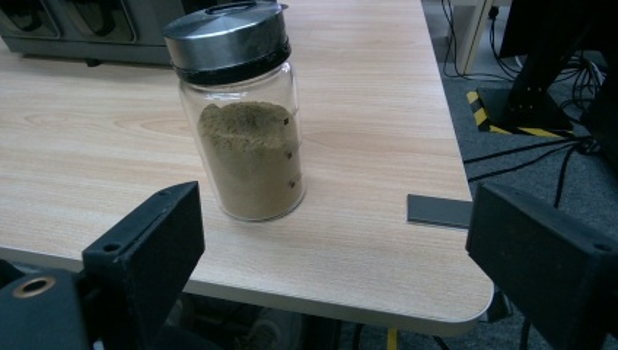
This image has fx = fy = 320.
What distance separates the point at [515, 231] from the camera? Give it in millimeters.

78 mm.

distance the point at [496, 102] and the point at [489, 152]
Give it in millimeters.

313 mm.

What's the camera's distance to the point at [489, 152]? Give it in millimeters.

1324 mm.

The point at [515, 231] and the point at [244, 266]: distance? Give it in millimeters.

181 mm.

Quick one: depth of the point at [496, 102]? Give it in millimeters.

1477 mm.

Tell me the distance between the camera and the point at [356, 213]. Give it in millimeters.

255 mm.

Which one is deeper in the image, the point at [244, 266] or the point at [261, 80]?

The point at [244, 266].

